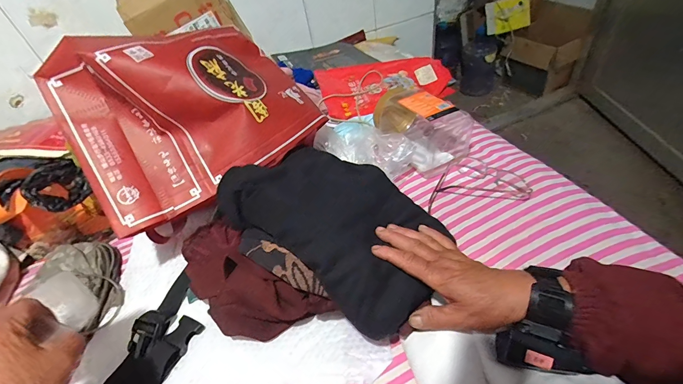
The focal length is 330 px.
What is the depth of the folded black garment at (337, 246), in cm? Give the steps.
Edges: (230, 168), (428, 300)
True size ≈ 30.3 cm
Apparent size = √((428 − 230)² + (300 − 168)²) = 238 px
Depth = focal length × true size ÷ apparent size = 330 × 30.3 ÷ 238 = 42.0 cm
